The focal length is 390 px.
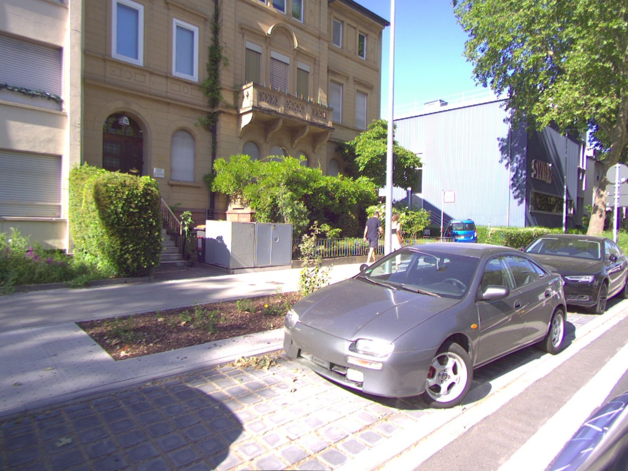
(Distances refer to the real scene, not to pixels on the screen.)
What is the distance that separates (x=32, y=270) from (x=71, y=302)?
1706 mm

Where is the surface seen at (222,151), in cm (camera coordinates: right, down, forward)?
(-340, -300, 1415)

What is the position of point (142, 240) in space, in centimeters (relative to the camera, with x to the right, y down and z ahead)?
(-366, 9, 806)

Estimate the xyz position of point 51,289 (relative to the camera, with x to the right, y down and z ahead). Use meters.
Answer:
(-4.90, 0.97, 6.93)

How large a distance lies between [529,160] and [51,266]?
1401 inches

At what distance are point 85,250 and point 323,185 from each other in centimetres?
805

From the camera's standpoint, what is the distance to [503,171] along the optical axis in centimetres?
3487

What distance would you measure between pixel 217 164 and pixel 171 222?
2481 mm

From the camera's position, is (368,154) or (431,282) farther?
(368,154)

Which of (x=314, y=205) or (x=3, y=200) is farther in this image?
(x=314, y=205)

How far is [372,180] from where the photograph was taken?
59.2 ft

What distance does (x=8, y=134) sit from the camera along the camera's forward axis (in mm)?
9230

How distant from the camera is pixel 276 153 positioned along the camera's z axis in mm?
16152

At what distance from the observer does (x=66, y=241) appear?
1023 centimetres

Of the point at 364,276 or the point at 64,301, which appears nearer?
the point at 364,276

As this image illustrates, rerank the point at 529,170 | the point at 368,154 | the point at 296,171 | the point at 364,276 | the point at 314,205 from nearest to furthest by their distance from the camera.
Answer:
1. the point at 364,276
2. the point at 296,171
3. the point at 314,205
4. the point at 368,154
5. the point at 529,170

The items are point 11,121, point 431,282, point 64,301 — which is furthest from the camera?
point 11,121

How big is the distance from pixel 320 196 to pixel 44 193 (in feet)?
27.8

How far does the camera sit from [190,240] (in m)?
13.8

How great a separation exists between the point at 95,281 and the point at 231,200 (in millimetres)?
7142

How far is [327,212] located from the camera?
15702mm

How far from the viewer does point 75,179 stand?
9323mm

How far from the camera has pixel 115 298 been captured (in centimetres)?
649
